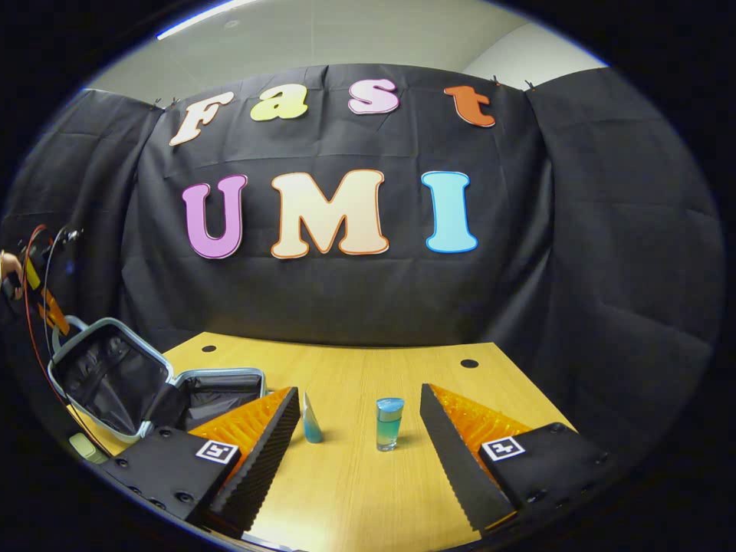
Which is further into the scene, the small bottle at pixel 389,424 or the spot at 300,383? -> The spot at 300,383 sits farther back.
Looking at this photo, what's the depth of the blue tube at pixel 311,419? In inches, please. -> 13.8 in or so.
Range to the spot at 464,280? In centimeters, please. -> 79.0 cm.
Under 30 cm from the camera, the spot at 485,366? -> No
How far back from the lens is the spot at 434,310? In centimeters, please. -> Its depth is about 79.9 cm.
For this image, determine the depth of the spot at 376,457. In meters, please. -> I'd say 0.319 m.
